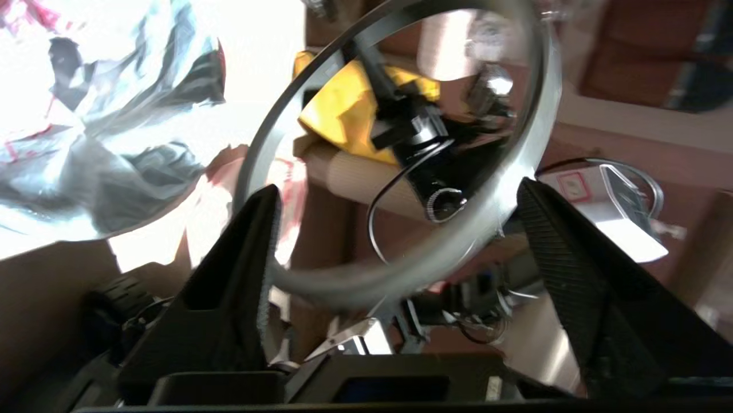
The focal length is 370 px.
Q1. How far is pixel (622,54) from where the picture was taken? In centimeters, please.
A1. 88.1 centimeters, roughly.

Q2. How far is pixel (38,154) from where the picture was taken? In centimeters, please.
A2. 32.8 centimeters, roughly.

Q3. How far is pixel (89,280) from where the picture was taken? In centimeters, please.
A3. 61.0 centimeters, roughly.

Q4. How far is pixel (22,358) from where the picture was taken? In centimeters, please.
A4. 54.9 centimeters, roughly.

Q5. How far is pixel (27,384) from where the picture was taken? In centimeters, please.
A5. 54.9 centimeters, roughly.

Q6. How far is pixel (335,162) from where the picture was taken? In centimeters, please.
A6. 104.5 centimeters, roughly.

